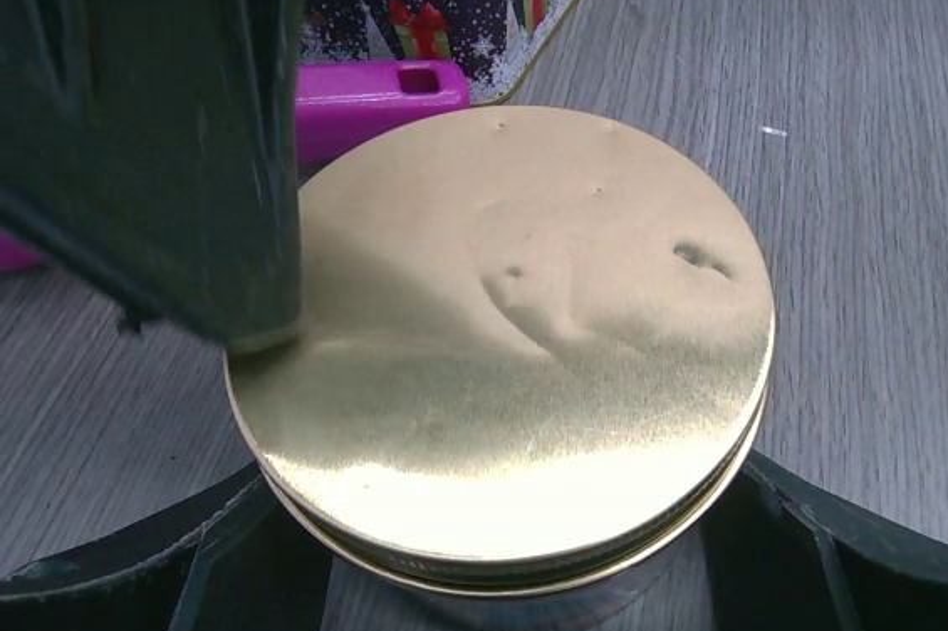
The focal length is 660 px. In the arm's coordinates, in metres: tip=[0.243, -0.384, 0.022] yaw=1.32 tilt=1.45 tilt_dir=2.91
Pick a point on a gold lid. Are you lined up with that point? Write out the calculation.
Gold lid: pixel (524, 373)
Where the gripper would land, going straight down: (523, 445)
Gap right in the image: about 0.009 m
Gap up in the image: about -0.018 m, after correcting for the viewing angle (in raw pixels, the point is above the landing spot)
Image right, in the arm's axes = (cos(yaw), sin(yaw)) = (cos(1.32), sin(1.32)) = (0.248, 0.969)
Image up, in the arm's axes = (-sin(yaw), cos(yaw)) = (-0.969, 0.248)
Move = gap right * image right + gap up * image up = 0.009 * (0.248, 0.969) + (-0.018) * (-0.969, 0.248) = (0.020, 0.004) m
Goal = tip + move = (0.243, -0.384) + (0.020, 0.004) = (0.263, -0.380) m
Distance to move = sqrt(0.020^2 + 0.004^2) = 0.02040 m
Lined up (within 0.02 m)? 0.02040 >= 0.02, so no
